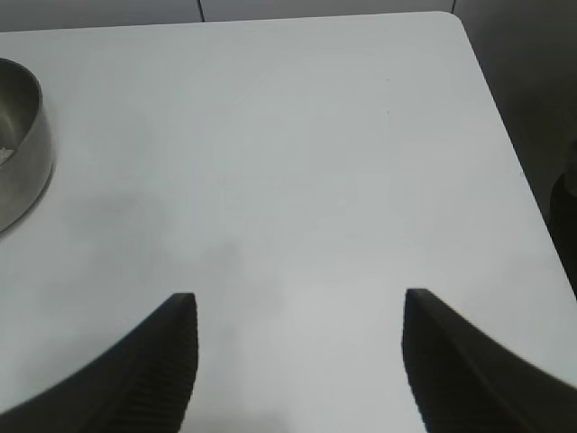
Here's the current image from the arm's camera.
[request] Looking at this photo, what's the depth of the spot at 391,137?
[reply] 48.1 cm
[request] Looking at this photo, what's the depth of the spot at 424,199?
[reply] 42.7 cm
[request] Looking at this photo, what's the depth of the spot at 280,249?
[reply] 39.6 cm
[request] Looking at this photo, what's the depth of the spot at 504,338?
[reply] 34.2 cm
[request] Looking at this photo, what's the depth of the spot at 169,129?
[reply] 49.5 cm
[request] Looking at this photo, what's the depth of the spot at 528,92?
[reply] 77.4 cm
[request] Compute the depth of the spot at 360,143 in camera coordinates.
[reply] 47.5 cm
